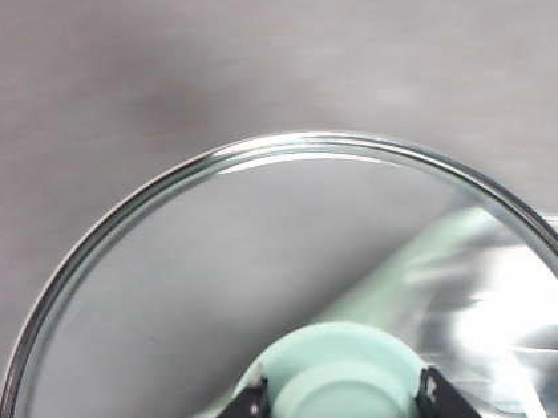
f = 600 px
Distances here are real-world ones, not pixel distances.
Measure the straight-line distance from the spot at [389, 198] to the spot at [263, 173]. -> 83 millimeters
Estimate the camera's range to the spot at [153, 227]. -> 373 millimeters
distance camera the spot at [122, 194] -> 401 millimeters
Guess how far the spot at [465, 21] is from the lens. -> 436 millimeters
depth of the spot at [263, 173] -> 393 millimeters
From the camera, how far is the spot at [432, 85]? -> 420 millimeters
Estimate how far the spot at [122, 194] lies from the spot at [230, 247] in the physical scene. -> 83 millimeters
